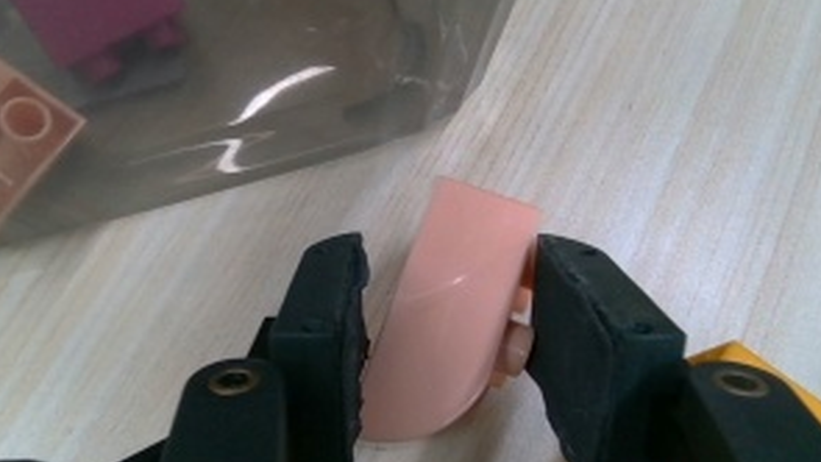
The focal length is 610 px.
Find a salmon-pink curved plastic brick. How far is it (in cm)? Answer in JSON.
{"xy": [441, 349], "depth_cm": 9.6}
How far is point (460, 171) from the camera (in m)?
0.144
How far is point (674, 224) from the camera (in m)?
0.140
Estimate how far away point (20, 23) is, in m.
0.153
